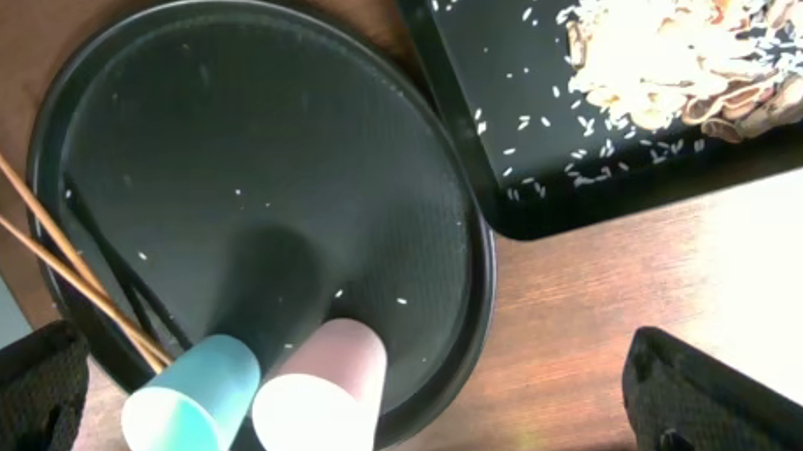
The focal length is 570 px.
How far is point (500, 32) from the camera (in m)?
0.335
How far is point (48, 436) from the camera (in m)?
0.084
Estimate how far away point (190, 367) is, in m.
0.397
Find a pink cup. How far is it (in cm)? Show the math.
Location: (316, 404)
Opposite edges: (260, 391), (381, 391)
Size in the image = 381 - 260 = 121 px
True size ≈ 7.6 cm
Distance from the camera = focal length × true size / size in the image = 570 × 7.6 / 121 = 35.8 cm
